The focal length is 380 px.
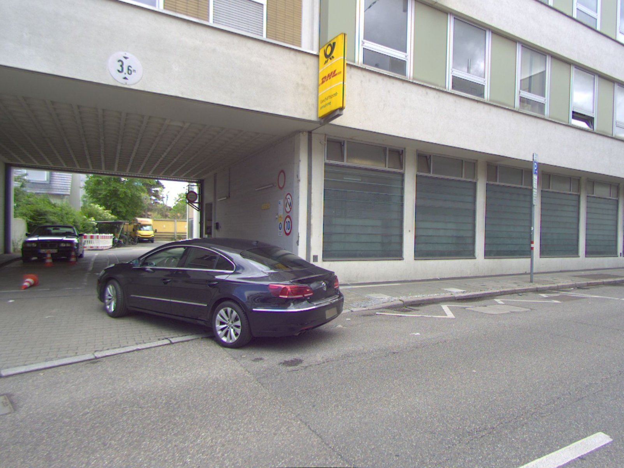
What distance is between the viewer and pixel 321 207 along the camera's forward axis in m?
10.8

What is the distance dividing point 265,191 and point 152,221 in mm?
46044

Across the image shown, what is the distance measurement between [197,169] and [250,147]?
19.8ft

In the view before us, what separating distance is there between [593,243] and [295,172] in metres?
15.6

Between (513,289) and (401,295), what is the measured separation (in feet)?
13.6

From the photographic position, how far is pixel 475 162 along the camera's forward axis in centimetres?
1368

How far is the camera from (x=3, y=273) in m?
10.5

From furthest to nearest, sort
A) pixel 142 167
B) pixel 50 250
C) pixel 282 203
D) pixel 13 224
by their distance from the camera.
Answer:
1. pixel 13 224
2. pixel 142 167
3. pixel 50 250
4. pixel 282 203

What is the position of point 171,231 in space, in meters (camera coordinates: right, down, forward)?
(-19.83, -0.32, 54.65)

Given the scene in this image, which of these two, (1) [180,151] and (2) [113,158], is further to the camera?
(2) [113,158]

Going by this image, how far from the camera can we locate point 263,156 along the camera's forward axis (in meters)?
12.6

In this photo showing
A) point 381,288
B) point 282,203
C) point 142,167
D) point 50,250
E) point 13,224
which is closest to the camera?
point 381,288

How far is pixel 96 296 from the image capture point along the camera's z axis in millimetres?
6851

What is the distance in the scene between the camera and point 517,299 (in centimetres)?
943

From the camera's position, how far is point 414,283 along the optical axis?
1095cm

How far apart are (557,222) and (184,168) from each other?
1669 cm

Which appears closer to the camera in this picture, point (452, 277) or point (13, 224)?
point (452, 277)

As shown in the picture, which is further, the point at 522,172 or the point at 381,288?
the point at 522,172

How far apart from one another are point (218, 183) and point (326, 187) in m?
8.33

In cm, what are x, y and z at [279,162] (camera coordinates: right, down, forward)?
(-97, -204, 1137)

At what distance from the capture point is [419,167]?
41.4ft

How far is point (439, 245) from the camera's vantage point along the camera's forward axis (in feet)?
43.0

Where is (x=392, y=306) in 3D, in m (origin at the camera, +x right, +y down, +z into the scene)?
(1.79, 1.55, 8.49)
